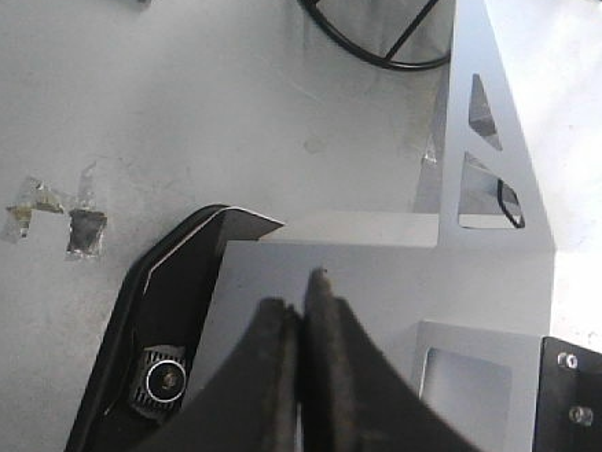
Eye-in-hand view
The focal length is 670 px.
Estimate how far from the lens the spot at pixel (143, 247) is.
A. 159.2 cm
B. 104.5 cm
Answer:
B
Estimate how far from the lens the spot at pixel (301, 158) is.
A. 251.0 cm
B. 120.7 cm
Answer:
B
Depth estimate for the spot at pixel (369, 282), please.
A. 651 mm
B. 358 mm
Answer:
A
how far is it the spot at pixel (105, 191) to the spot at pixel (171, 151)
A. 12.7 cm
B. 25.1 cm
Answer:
A
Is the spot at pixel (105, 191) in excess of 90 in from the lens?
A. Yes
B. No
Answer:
B
